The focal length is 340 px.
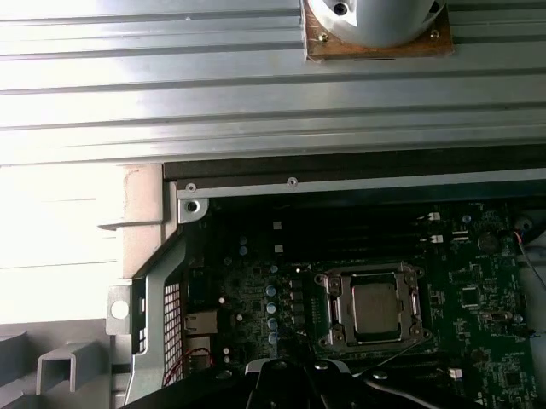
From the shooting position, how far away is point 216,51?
1.188ft

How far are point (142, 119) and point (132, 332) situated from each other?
24.6cm

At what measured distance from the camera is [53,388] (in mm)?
304

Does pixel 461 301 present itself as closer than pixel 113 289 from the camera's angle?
No

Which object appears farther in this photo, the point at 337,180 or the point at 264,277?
the point at 264,277

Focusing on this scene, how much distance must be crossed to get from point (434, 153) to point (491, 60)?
0.284m

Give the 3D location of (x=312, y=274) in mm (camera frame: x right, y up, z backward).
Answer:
(36, -61, -308)

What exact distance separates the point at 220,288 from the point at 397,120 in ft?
0.815

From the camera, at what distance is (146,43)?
363mm

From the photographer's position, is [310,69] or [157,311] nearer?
[157,311]

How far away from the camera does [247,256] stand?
1.013 ft

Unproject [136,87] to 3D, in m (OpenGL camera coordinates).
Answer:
(-0.145, 0.128, -0.355)

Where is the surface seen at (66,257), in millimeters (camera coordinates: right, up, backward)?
(-200, -48, -325)

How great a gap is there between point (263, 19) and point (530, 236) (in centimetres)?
35.8

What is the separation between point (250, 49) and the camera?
36.2cm

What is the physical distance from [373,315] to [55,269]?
30.2 cm

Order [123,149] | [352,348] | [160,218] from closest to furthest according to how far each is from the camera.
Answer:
1. [160,218]
2. [352,348]
3. [123,149]

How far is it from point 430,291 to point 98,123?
0.368 metres

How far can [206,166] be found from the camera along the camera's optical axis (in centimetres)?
16.6

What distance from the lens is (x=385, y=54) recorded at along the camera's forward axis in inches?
14.14

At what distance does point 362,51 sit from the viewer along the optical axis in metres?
0.355

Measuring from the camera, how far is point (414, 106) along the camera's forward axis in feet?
1.169

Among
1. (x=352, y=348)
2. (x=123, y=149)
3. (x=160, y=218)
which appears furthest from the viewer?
(x=123, y=149)
